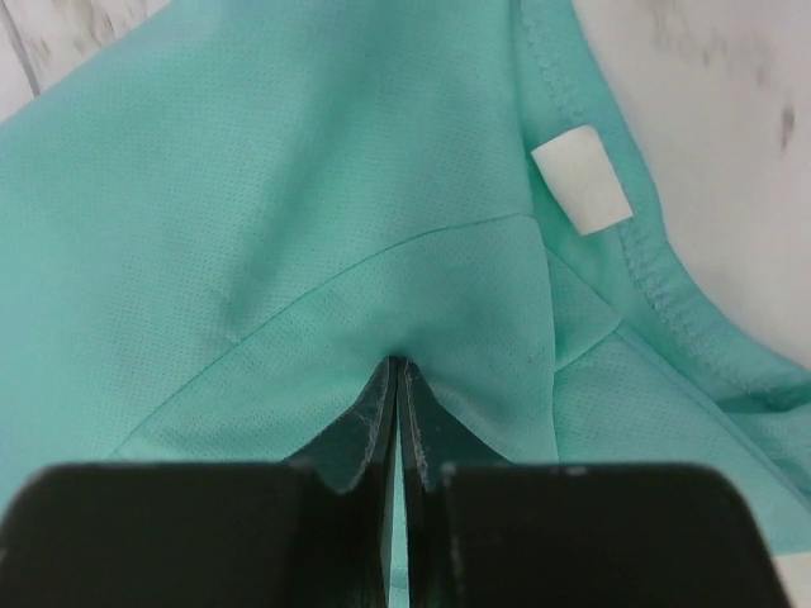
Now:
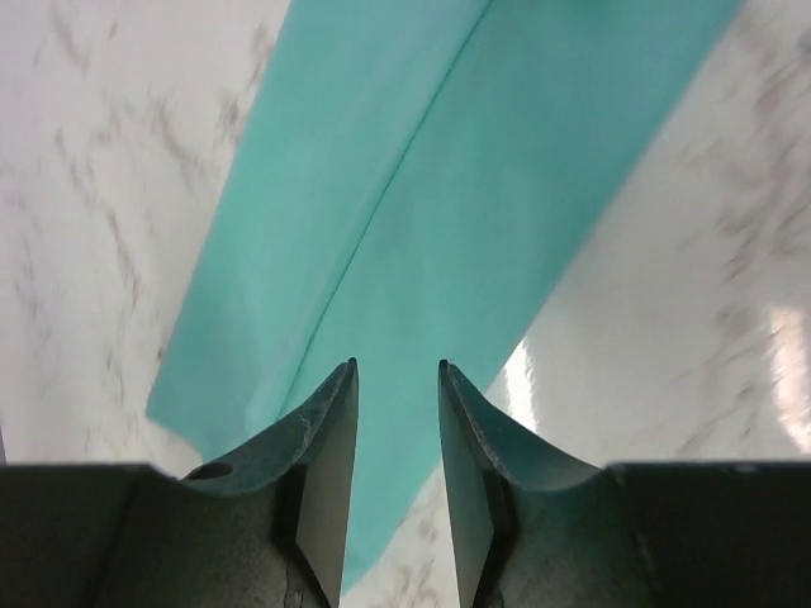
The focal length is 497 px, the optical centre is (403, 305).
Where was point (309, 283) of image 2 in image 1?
out of view
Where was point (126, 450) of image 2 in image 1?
out of view
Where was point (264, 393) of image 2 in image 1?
out of view
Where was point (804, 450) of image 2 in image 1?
out of view
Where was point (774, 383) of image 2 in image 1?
out of view
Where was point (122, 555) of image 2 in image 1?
on the gripper
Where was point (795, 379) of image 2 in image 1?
out of view
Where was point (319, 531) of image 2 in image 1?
on the gripper
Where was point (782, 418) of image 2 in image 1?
out of view
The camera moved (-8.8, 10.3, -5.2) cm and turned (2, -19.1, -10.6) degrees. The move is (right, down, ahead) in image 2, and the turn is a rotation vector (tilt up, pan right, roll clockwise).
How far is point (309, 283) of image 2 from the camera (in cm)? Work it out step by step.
Match in image 1: out of view, so can't triangulate
Depth by eye: about 30.8 cm
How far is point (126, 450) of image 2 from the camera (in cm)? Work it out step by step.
Match in image 1: out of view, so can't triangulate
Depth by eye: about 42.3 cm
